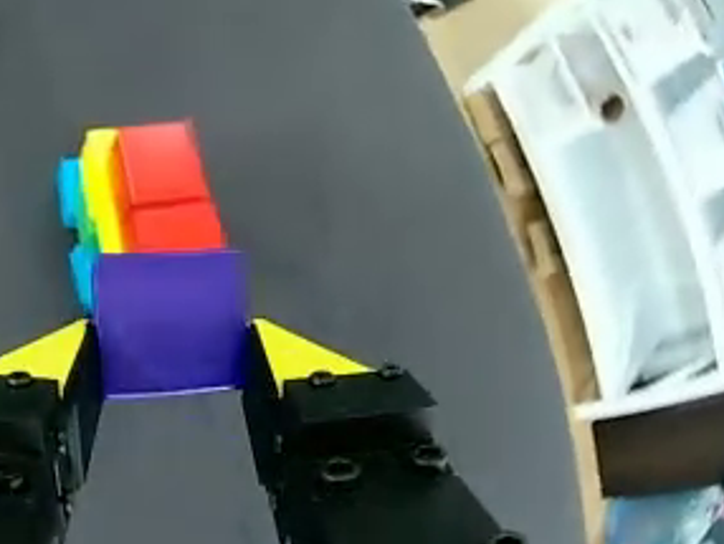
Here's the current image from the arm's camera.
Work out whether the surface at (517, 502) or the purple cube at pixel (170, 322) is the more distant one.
surface at (517, 502)

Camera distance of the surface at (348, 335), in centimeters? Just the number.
34.3

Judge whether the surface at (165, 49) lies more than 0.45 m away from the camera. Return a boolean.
false

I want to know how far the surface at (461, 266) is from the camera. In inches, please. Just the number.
16.2

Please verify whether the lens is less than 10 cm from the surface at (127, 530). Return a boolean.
false

